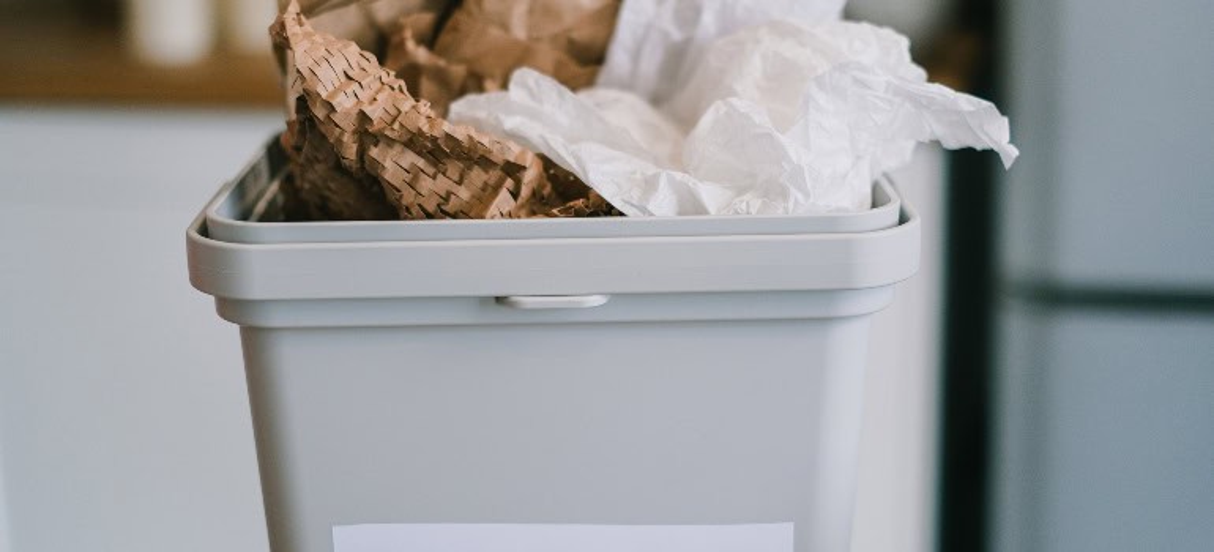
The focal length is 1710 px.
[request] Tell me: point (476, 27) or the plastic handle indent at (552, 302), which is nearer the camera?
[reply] The plastic handle indent at (552, 302)
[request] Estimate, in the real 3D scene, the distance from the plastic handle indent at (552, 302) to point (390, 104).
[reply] 10.7 cm
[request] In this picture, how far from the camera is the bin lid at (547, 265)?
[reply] 68.6 cm
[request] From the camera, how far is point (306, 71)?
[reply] 69.0 cm
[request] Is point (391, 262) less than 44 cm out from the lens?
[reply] No
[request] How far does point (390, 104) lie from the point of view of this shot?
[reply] 70.8 cm
